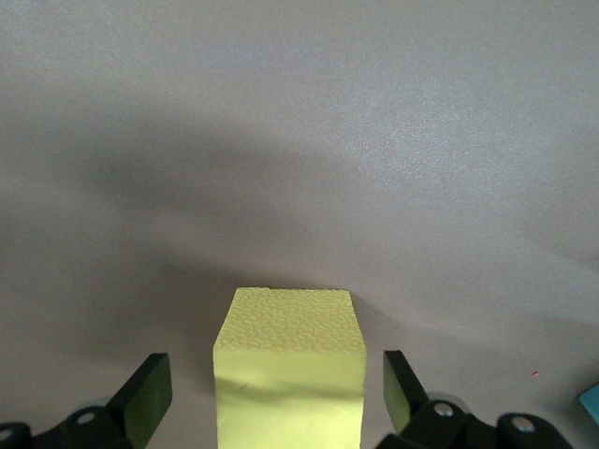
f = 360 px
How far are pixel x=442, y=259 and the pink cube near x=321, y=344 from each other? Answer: not found
